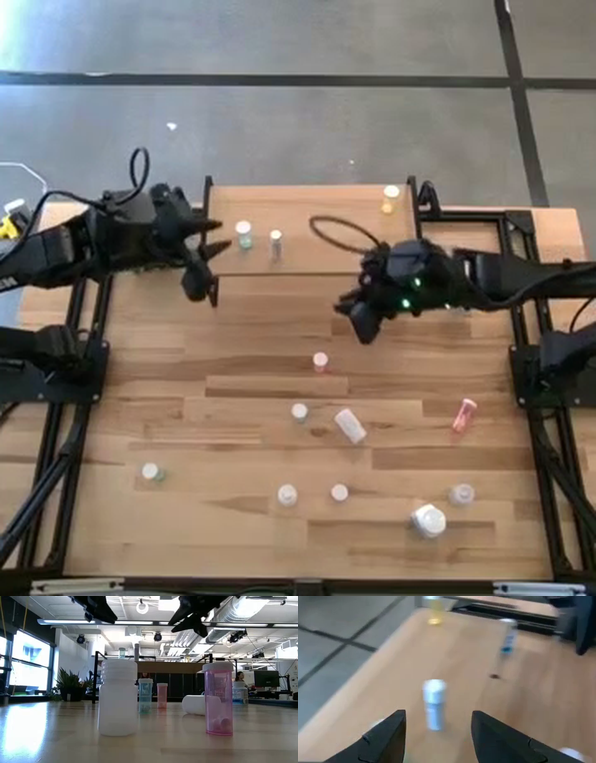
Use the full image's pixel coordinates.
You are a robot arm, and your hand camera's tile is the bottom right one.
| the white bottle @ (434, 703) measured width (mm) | 21 |
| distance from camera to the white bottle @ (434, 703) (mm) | 225 |
